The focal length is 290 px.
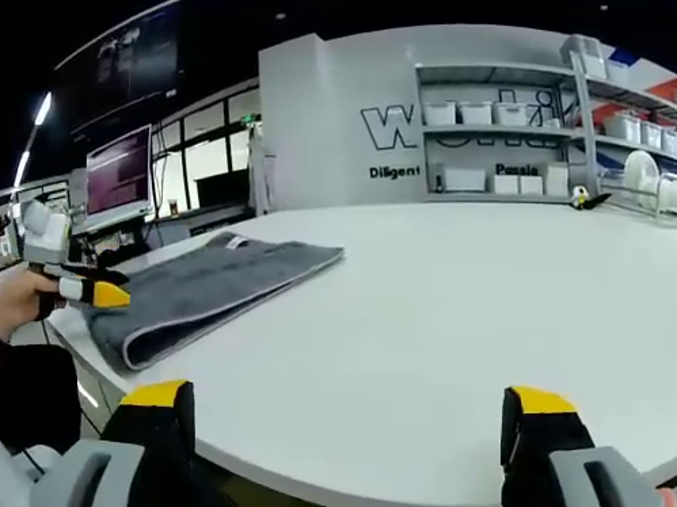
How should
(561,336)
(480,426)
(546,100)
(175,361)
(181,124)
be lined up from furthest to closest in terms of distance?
(181,124) → (546,100) → (175,361) → (561,336) → (480,426)

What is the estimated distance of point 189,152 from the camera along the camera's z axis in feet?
13.529

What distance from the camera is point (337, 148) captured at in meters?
2.791

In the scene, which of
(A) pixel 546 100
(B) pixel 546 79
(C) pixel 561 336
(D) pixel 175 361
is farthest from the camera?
(A) pixel 546 100

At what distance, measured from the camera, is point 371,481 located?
97 millimetres

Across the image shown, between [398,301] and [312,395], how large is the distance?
0.150 metres

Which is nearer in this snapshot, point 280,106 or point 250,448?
point 250,448

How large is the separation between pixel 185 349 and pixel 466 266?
1.149ft

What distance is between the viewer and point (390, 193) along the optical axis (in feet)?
9.411

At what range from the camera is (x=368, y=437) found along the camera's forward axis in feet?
0.410

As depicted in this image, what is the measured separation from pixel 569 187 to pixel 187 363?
9.806 ft

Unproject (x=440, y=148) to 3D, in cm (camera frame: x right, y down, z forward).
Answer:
(99.6, -103.8, 256.2)

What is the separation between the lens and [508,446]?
6.9 centimetres

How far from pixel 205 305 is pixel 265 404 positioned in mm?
155

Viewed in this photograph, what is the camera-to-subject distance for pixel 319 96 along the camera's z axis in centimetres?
262.0

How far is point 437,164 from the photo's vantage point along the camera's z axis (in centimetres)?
260.9

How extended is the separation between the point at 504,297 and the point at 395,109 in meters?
2.819

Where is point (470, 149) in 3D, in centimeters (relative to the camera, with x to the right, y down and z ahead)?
(128.6, -102.5, 247.3)

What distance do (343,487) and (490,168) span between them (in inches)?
116.10

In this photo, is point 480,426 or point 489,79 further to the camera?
point 489,79

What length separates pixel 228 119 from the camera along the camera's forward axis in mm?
3743

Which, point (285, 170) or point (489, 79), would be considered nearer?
point (489, 79)

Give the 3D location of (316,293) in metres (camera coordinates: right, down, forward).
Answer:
(-0.025, 0.046, 0.328)
